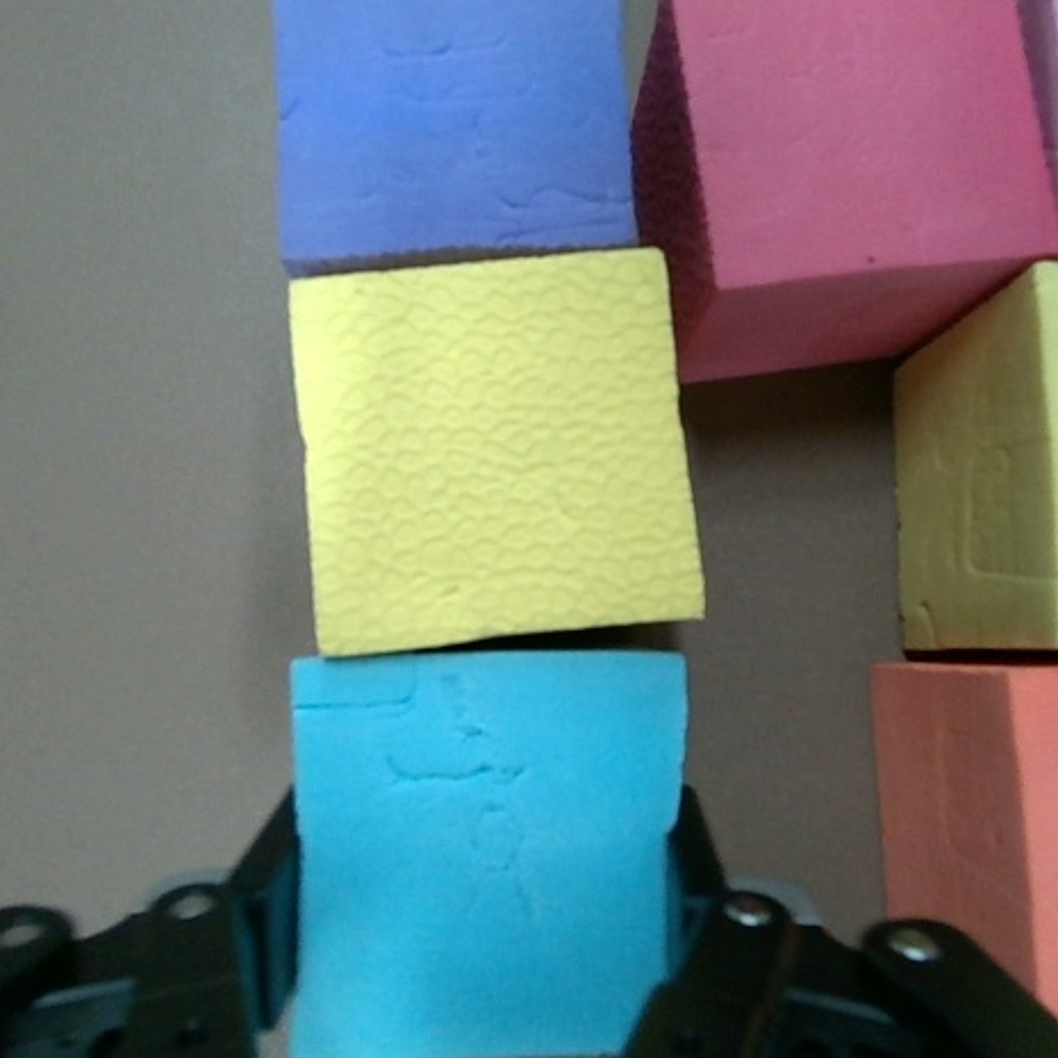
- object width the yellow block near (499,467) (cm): 5.7
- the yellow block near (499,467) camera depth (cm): 13.5
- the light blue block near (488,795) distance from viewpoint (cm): 13.4
